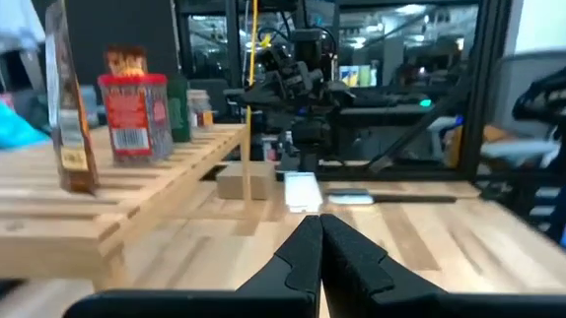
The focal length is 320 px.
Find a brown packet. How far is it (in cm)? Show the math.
Position in the image: (125, 58)
Endpoints: (106, 60), (146, 60)
Apparent span = 146 − 106 = 40 px
Actual span ≈ 5.9 cm
Distance from the camera = focal length × actual span ÷ apparent span = 320 × 5.9 ÷ 40 = 47.2 cm
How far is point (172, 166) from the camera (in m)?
0.293
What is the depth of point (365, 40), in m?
3.660
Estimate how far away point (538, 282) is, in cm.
38.6
